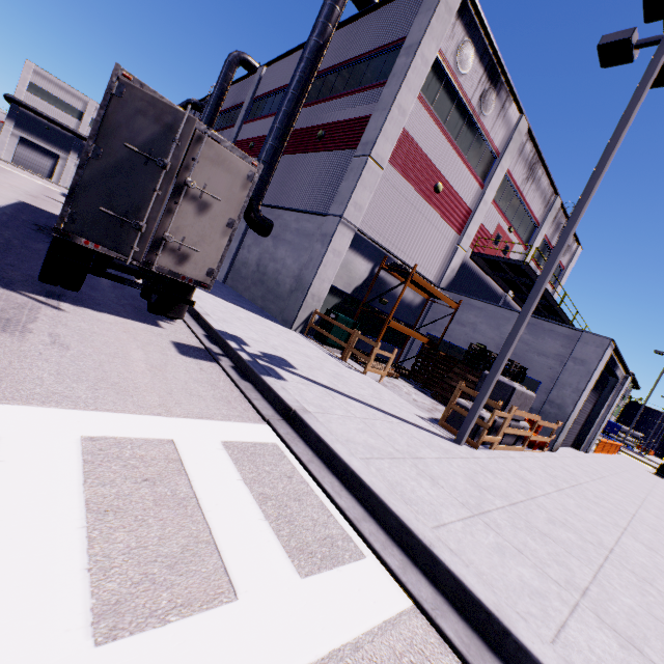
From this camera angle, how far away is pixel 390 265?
14742 millimetres

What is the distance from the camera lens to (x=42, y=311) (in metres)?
5.26

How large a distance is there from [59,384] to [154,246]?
11.3 ft

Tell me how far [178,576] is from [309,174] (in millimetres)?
16466

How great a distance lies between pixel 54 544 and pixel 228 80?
104ft

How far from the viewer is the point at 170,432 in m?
3.73

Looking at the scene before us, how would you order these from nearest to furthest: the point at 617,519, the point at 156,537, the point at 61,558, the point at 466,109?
1. the point at 61,558
2. the point at 156,537
3. the point at 617,519
4. the point at 466,109

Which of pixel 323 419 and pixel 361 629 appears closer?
pixel 361 629

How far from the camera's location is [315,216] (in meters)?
14.6

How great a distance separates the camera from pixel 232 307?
12.4 meters

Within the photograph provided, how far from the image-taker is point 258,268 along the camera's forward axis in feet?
56.0

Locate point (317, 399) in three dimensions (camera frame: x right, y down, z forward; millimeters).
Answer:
(-266, 1292, 6312)

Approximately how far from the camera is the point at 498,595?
3.07 metres

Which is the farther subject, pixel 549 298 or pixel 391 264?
pixel 549 298

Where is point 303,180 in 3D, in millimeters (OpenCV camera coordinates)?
(-1391, -7411, 16188)

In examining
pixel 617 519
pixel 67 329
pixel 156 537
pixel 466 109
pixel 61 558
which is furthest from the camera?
pixel 466 109

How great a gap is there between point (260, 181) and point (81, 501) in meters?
16.0

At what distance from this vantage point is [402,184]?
47.7 ft

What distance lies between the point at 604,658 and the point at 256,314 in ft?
40.1

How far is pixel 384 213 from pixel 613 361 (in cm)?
1248

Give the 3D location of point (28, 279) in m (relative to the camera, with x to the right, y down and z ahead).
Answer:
(-5.83, -1.01, 6.38)

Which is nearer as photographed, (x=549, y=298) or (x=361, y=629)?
(x=361, y=629)

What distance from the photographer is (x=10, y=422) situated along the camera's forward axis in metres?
2.85
